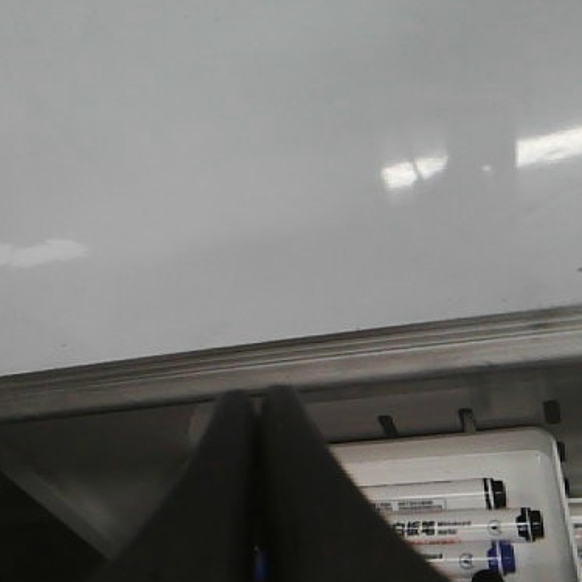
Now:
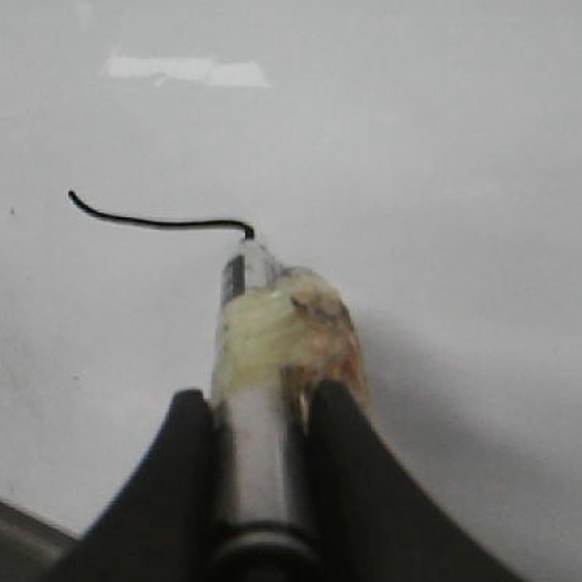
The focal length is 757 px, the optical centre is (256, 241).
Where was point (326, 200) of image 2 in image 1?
out of view
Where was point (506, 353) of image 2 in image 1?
[163, 32]
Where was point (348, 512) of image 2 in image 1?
on the gripper
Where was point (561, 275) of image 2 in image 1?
out of view
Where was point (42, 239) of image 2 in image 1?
out of view
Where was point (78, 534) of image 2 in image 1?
out of view
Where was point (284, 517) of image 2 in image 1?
moved
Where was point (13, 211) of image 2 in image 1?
out of view
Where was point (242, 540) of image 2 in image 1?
moved
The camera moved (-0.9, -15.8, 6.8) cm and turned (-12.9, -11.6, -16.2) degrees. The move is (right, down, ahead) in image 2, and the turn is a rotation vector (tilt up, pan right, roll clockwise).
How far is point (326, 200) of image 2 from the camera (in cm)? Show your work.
Same point in image 1: out of view, so can't triangulate
Estimated depth ≈ 19.4 cm
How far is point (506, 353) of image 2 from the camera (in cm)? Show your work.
Same point in image 1: (163, 32)
Lens distortion: small
Corrected for the turn = (163, 32) rotated by (12.9, 11.6, 16.2) degrees = (408, -164)
Parallax in y = -164 - 353 = -517 px
Pixels from centre = -164 - 241 = -405 px
Depth = (focal length * move down - pixels from centre * move ahead) / parallax = (757 * (-15.8) - (-405) * 6.8) / (-517) = (-11960.6 - (-2754)) / (-517) = -9206.6 / (-517) = 17.8 cm
